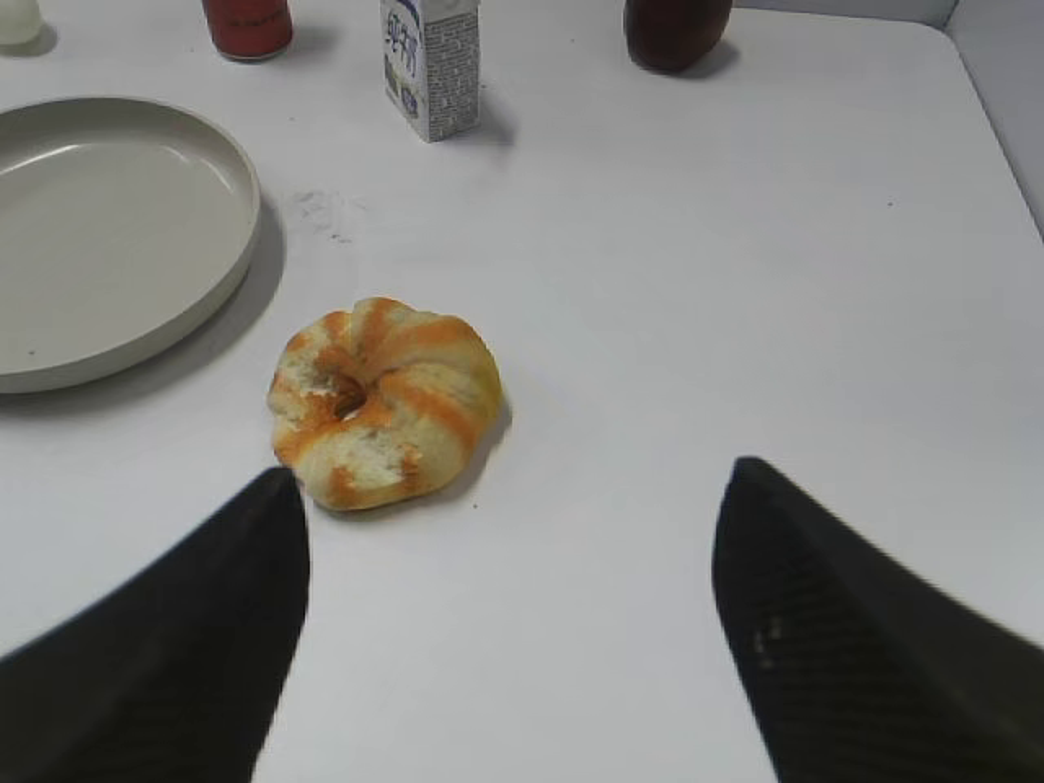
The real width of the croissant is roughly 10.4 cm.
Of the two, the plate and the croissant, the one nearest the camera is the croissant.
